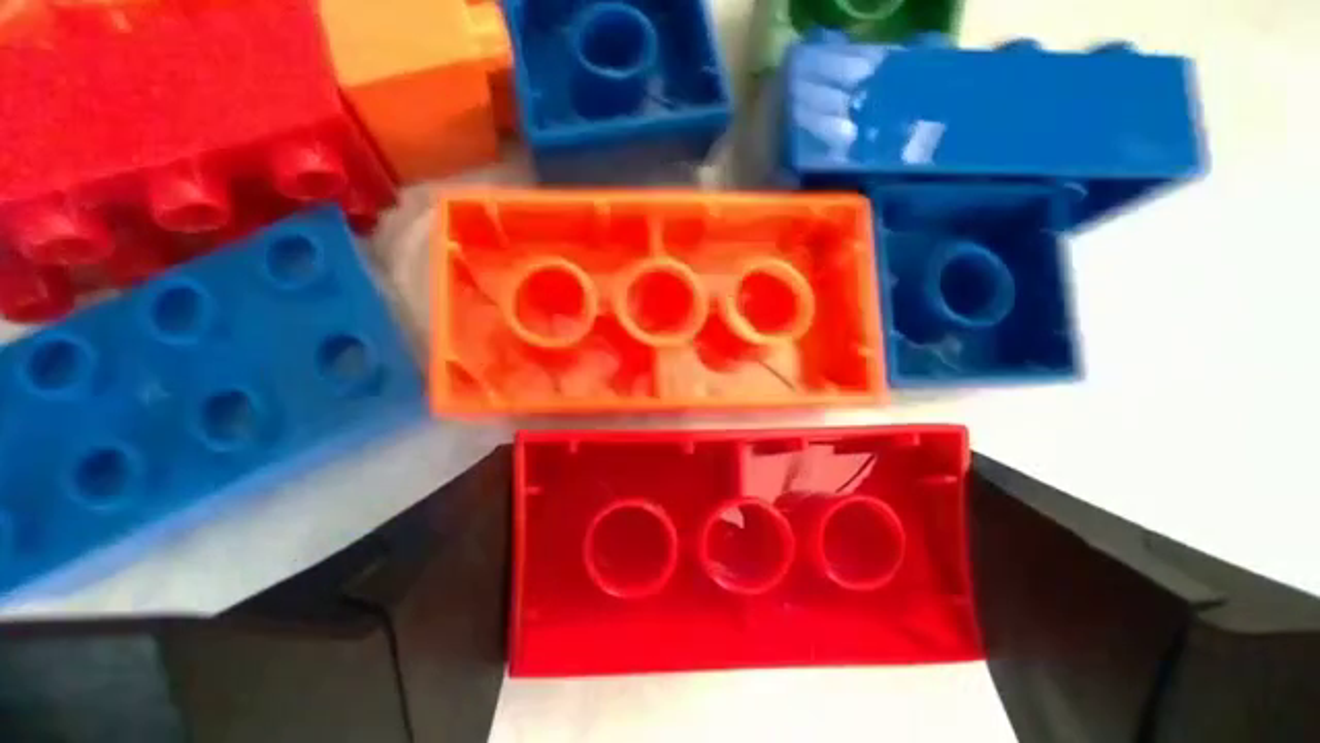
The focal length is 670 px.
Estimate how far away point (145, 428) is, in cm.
9.3
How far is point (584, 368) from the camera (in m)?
0.085
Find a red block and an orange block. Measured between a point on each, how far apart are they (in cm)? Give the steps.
Red block: at (727, 547), depth: about 8.8 cm
Orange block: at (630, 300), depth: about 8.3 cm
Offset in the image plane: about 3.4 cm
Depth offset = 8.8 - 8.3 = 0.5 cm
Straight-line distance = sqrt(offset in the image plane^2 + depth offset^2) = sqrt(3.4^2 + 0.5^2) = 3.4 cm
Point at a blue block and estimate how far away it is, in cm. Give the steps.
Location: (236, 370)
Edge pixels: (124, 293), (214, 492)
Apparent span = sqrt((214 - 124)^2 + (492 - 293)^2) = 218 px
True span: about 3.2 cm
Distance from the camera = focal length * true span / apparent span = 670 * 3.2 / 218 = 9.8 cm
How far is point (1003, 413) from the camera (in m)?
0.124
